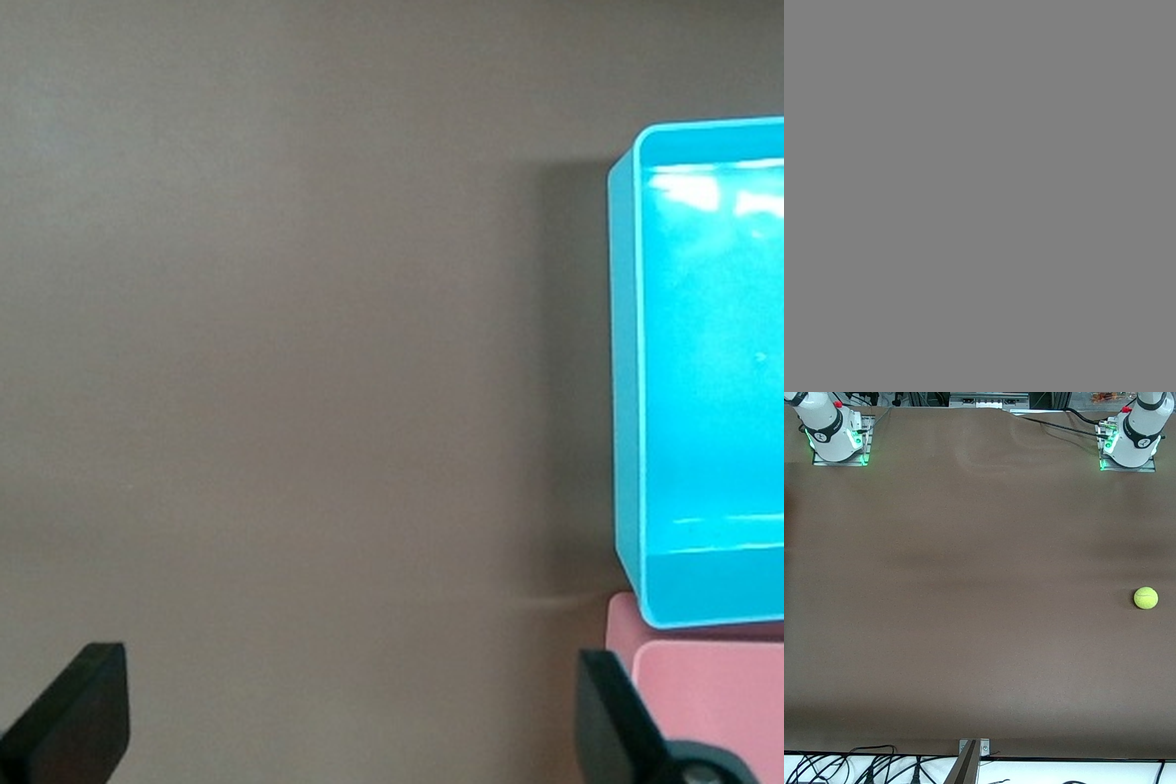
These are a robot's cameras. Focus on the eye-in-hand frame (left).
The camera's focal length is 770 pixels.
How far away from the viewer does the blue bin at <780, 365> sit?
57.1 cm
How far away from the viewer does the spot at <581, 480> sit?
58.6 cm
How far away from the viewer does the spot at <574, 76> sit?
54.0 cm
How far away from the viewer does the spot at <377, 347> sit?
57.3 cm
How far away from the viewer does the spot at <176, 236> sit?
56.3 cm
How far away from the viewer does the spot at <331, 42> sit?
53.9 cm
